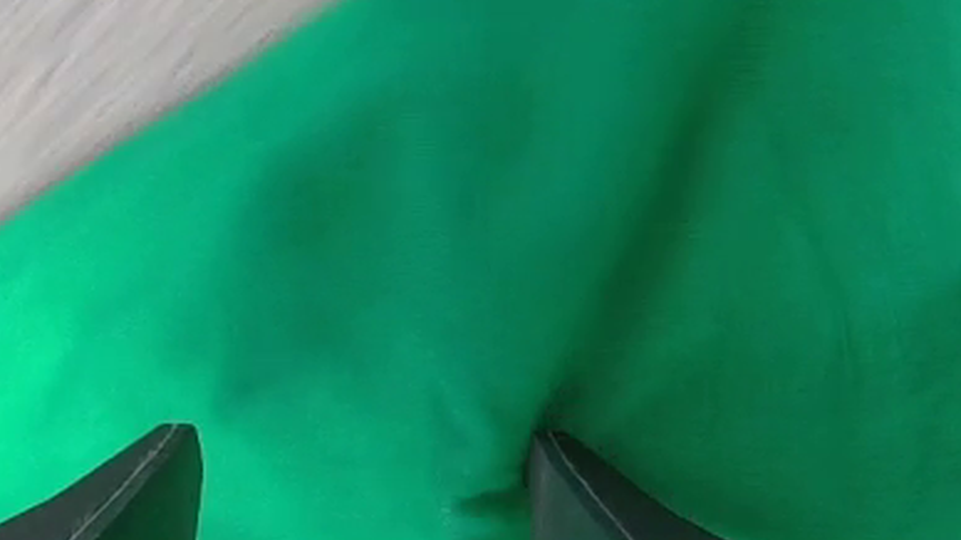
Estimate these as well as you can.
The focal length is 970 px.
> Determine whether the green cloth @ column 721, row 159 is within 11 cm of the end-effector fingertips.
Yes
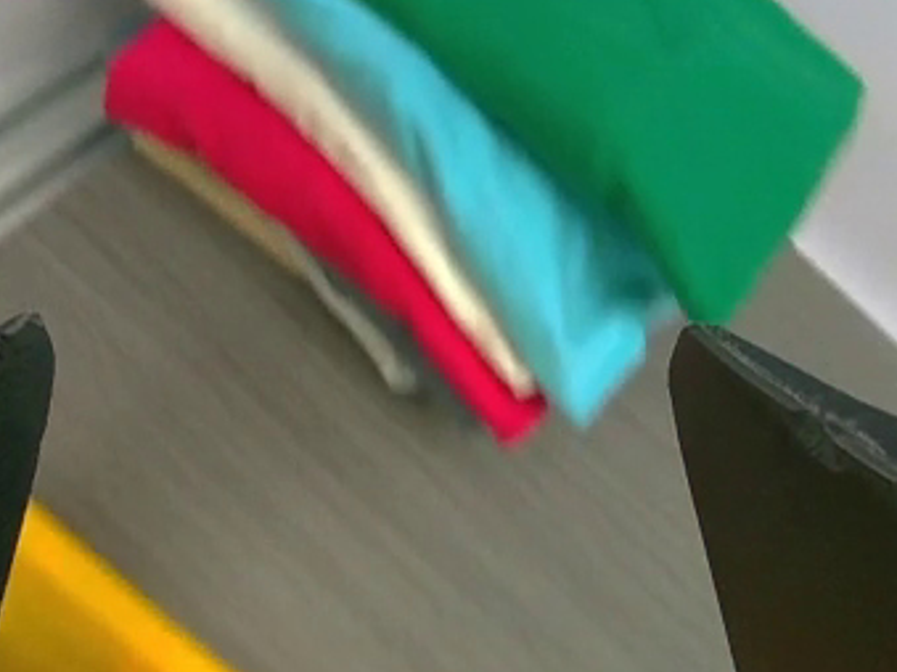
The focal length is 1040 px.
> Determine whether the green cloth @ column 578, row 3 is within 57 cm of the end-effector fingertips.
Yes
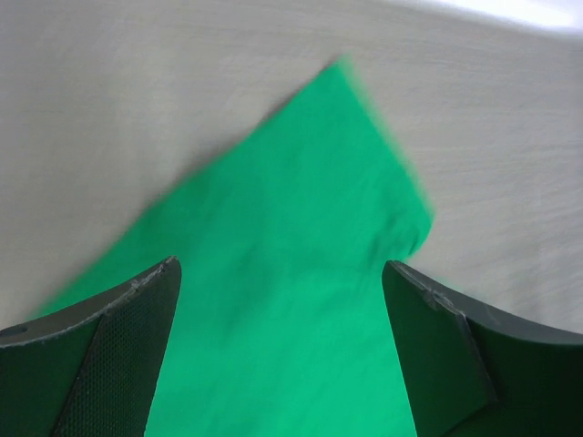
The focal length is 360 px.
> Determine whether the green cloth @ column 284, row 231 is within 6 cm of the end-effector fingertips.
No
